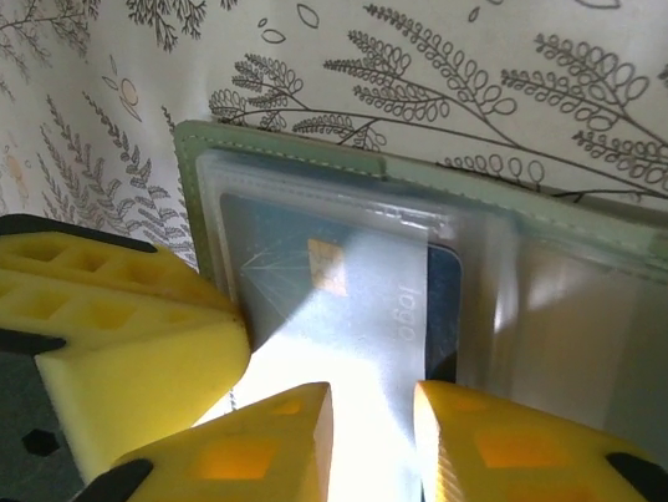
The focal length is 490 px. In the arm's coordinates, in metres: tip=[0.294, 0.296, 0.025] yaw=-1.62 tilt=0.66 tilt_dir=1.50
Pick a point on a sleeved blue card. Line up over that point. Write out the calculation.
Sleeved blue card: at (443, 288)
Spot straight below the gripper: (406, 375)
Gap right in the image ≈ 0.007 m
Gap up in the image ≈ 0.024 m
Image right, in the arm's axes = (cos(yaw), sin(yaw)) = (cos(-1.62), sin(-1.62)) = (-0.049, -0.999)
Image up, in the arm's axes = (-sin(yaw), cos(yaw)) = (0.999, -0.049)
Move = gap right × image right + gap up × image up = 0.007 × (-0.049, -0.999) + 0.024 × (0.999, -0.049) = (0.024, -0.008) m
Target = tip + move = (0.294, 0.296) + (0.024, -0.008) = (0.318, 0.288) m
Distance to move = √(0.024² + (-0.008)²) = 0.025 m
Lined up already (within 0.02 m)? 0.025 ≥ 0.02, so no
